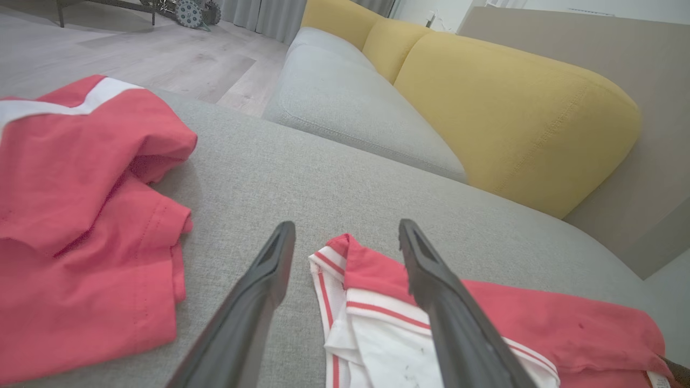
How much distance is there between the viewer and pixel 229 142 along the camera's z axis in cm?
30.7

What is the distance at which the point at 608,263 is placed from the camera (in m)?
0.481

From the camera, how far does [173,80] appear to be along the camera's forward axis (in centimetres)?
125.5

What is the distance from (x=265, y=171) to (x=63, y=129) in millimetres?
157

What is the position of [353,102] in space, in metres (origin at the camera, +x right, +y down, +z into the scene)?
(0.026, -0.279, 0.708)

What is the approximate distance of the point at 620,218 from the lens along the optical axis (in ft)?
2.193

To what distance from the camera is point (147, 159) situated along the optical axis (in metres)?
0.194

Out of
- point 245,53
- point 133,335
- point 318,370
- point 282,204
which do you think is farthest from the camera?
point 245,53

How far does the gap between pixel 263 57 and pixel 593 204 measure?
94.97 inches

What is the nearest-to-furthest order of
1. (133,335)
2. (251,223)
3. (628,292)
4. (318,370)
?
(133,335), (318,370), (251,223), (628,292)

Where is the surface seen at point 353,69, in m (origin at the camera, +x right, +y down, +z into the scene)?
(0.043, -0.597, 1.145)

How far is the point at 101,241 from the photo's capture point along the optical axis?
14.8 cm

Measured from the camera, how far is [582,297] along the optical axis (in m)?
0.327

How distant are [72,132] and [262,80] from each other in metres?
1.801

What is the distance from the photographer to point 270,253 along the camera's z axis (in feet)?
0.294

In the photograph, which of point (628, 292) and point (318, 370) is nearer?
point (318, 370)

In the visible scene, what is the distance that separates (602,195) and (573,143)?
241 mm

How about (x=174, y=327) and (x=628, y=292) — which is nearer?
(x=174, y=327)

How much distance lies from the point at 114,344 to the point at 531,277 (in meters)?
0.389

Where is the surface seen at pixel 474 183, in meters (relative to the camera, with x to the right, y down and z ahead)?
(0.383, -0.066, 0.769)

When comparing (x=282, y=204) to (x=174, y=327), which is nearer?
(x=174, y=327)

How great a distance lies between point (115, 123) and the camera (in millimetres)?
171

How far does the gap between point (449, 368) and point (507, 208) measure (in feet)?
1.671
